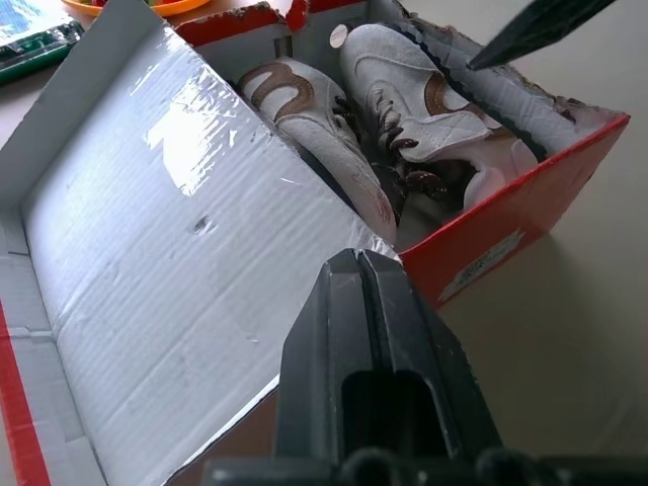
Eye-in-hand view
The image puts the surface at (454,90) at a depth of 0.19 meters.
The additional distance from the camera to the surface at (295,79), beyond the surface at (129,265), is 0.03 meters.
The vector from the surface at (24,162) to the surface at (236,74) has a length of 0.12 meters.
